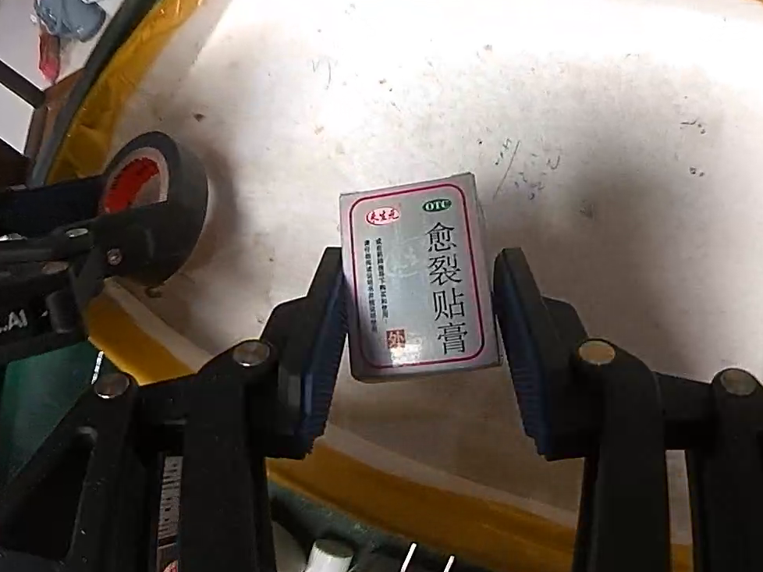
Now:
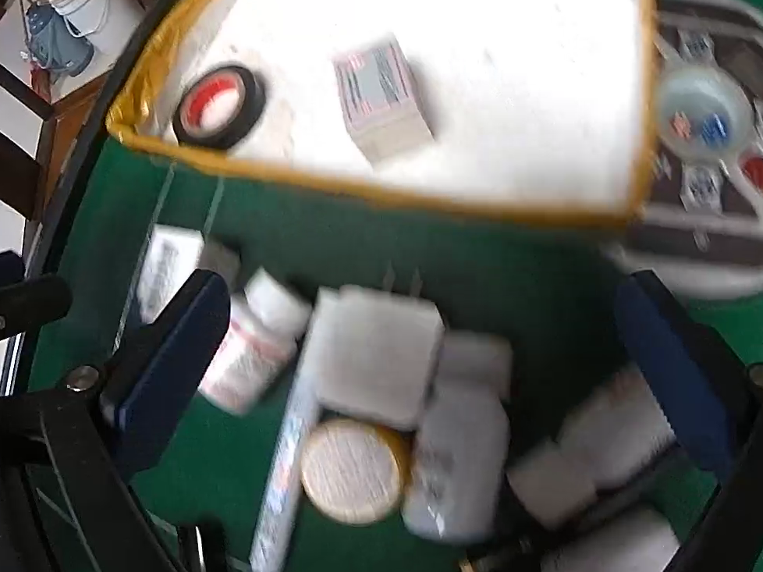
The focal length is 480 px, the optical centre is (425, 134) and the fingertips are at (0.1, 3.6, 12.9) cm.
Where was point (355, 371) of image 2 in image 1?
out of view
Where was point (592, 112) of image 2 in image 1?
[741, 325]
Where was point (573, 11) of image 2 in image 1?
[722, 130]
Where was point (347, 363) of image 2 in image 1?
out of view
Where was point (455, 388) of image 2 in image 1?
out of view
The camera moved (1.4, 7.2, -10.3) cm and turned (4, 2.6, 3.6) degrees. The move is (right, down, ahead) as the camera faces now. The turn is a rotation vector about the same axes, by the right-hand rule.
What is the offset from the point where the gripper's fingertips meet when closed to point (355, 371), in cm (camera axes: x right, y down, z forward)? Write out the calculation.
Same point in image 1: out of view, so can't triangulate
Estimated depth: about 17.2 cm
Right of the camera: about -2.8 cm
Down from the camera: about 9.3 cm
From the fingertips = (right, down, depth) - fingertips = (-2.8, 9.3, 17.2) - (0.1, 3.6, 12.9) = (-2.9, 5.7, 4.3) cm
If I closed now, would that point be between the fingertips? no
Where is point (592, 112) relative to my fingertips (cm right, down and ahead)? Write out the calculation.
Same point in image 1: (741, 325)
Lens distortion: too large to triangulate
Estimated depth: about 21.9 cm
Right of the camera: about 8.0 cm
Down from the camera: about -1.1 cm
From the fingertips = (right, down, depth) - fingertips = (8.0, -1.1, 21.9) - (0.1, 3.6, 12.9) = (7.9, -4.7, 9.0) cm
If I closed now, would that point be between the fingertips? no
